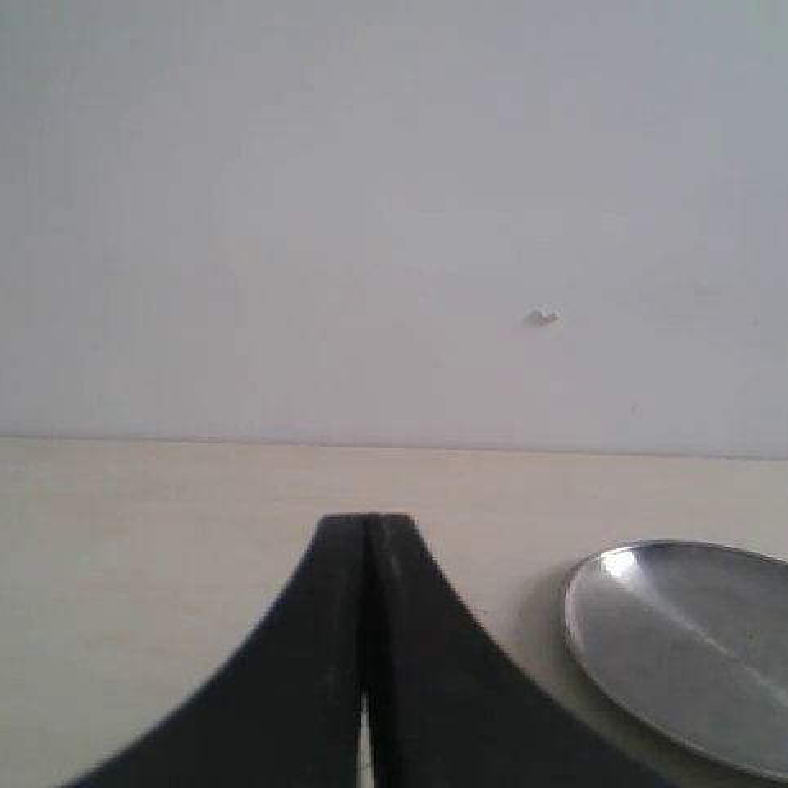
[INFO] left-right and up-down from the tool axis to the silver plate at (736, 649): Right by 21 cm / down by 24 cm
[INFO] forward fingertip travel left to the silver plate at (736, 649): 27 cm
